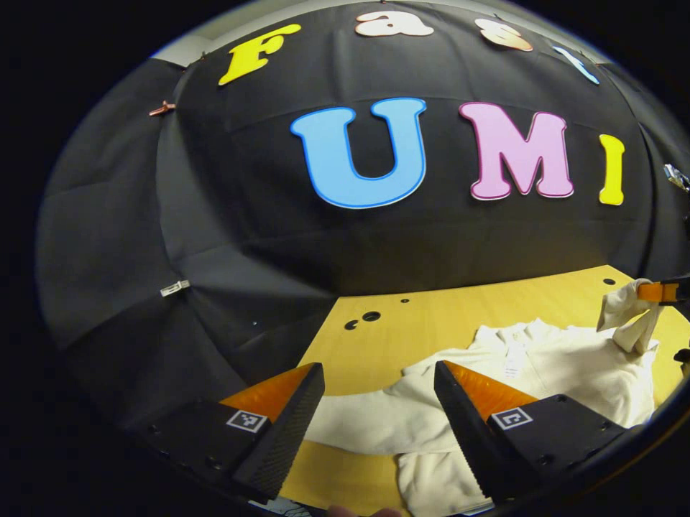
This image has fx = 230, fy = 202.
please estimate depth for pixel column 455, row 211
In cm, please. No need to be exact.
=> 54 cm or so.
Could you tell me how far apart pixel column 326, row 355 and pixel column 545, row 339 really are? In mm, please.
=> Best guess: 505 mm.
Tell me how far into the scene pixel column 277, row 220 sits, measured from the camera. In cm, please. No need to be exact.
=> Somewhere near 65 cm.
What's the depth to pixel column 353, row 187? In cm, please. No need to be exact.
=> It's 55 cm away.
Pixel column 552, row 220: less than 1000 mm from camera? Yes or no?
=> Yes.
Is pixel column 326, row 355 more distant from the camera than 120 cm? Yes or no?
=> No.
